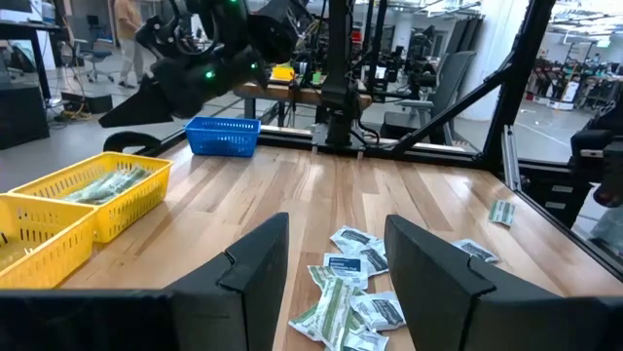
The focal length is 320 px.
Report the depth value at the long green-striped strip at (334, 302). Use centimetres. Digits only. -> 31.2
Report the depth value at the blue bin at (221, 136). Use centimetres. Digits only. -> 65.8
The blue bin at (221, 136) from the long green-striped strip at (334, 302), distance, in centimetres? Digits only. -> 45.7
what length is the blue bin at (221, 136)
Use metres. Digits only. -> 0.140
